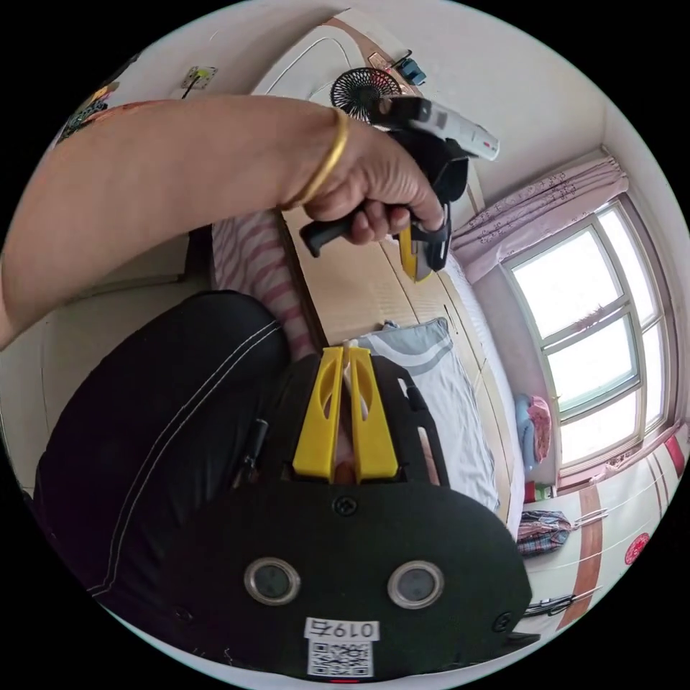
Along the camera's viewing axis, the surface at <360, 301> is 0.43 m out.
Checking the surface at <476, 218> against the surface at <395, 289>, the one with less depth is the surface at <395, 289>.
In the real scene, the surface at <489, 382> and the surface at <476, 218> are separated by 2.64 m, point to point.
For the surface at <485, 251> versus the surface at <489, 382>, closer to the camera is the surface at <489, 382>.
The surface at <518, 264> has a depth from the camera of 2.49 m.
